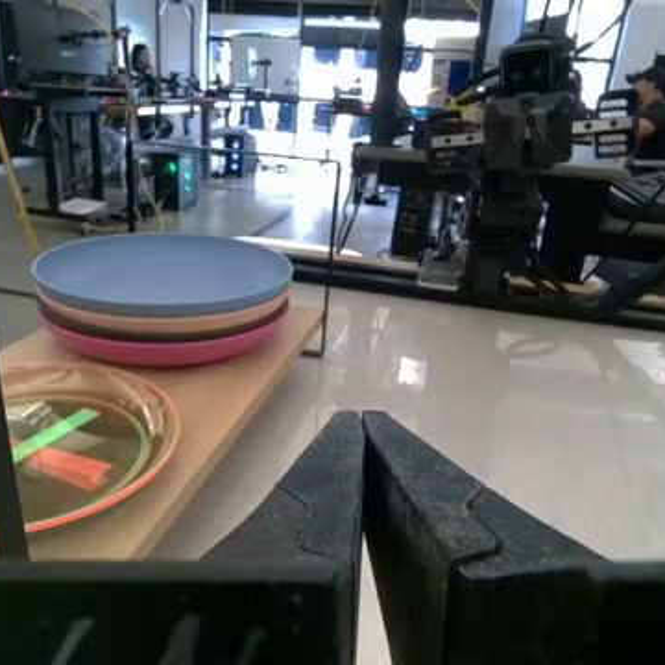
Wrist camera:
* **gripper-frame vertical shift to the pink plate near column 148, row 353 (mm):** down 93
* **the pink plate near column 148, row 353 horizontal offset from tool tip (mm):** left 119
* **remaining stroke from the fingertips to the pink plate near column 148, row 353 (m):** 0.281
